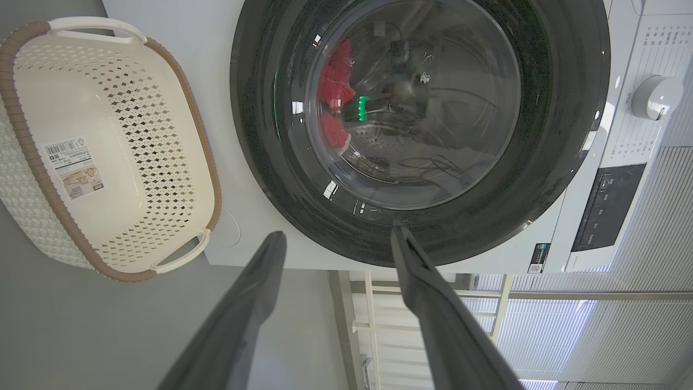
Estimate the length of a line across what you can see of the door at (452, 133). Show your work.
Actual size: about 43.0 cm
Edges: (239, 133), (588, 133)
Size in pixels = 588 - 239 = 349 px
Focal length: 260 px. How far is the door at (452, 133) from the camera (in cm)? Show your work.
Depth = focal length * actual size / size in pixels = 260 * 43.0 / 349 = 32.0 cm
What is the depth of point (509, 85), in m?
0.317
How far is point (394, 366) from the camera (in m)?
1.714
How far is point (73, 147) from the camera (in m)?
0.329
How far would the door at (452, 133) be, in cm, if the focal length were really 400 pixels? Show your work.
Depth = focal length * actual size / size in pixels = 400 * 43.0 / 349 = 49.3 cm
